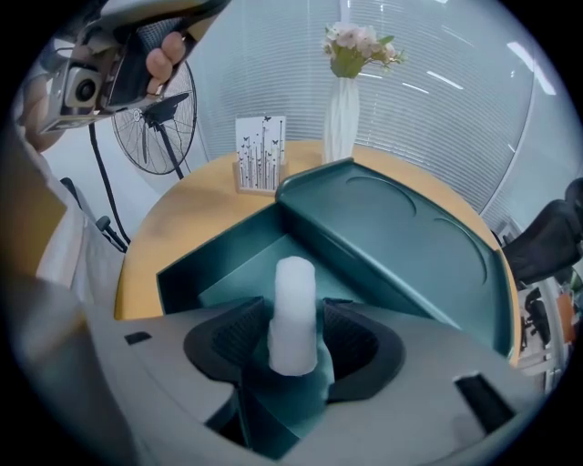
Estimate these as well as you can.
<question>What's the 3D distance the point at (215, 152) to the point at (268, 271)?
[1] 125.1 cm
[2] 45.6 cm
[3] 75.5 cm
[4] 27.5 cm</question>
<answer>[1] 125.1 cm</answer>
<question>What's the 3D distance the point at (204, 226) to the point at (293, 353)?
[1] 21.2 cm
[2] 30.3 cm
[3] 14.8 cm</question>
<answer>[1] 21.2 cm</answer>
<question>What's the 3D distance the point at (170, 298) to the point at (354, 219)?
[1] 10.5 cm
[2] 18.4 cm</question>
<answer>[2] 18.4 cm</answer>
<question>What depth would a depth sensor at the camera report for the point at (170, 298)?
[1] 20.9 cm
[2] 9.9 cm
[3] 94.3 cm
[4] 44.4 cm</question>
<answer>[2] 9.9 cm</answer>
<question>the depth at the point at (322, 122)?
[1] 32.4 cm
[2] 60.6 cm</question>
<answer>[2] 60.6 cm</answer>
<question>Is the separation between the point at (354, 219) and the camera under 4.6 cm?
[1] Yes
[2] No</question>
<answer>[2] No</answer>
<question>Less than 3 cm from the camera: is that where the point at (293, 353) is?
[1] No
[2] Yes</question>
<answer>[1] No</answer>
